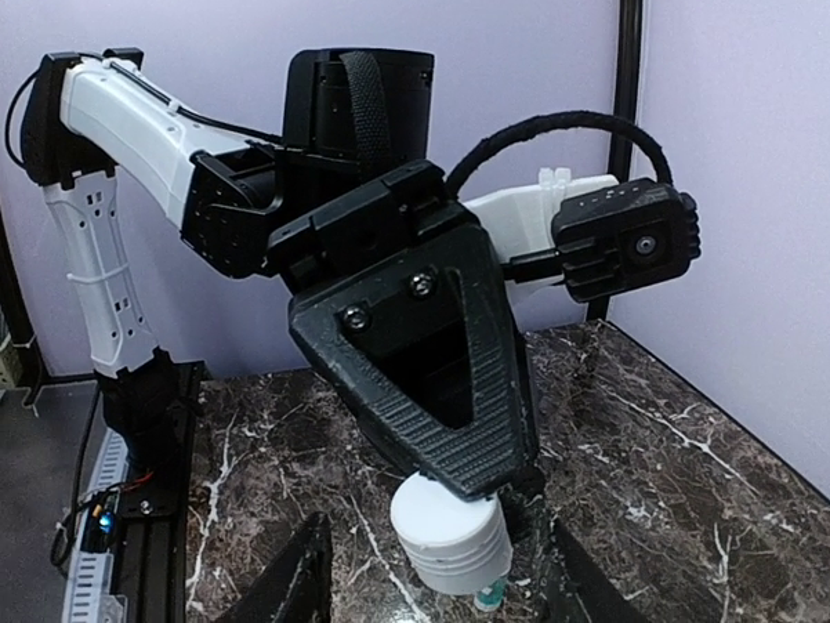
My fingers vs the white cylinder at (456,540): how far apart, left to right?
right by 0.2 inches
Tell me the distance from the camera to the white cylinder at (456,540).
around 3.4 inches
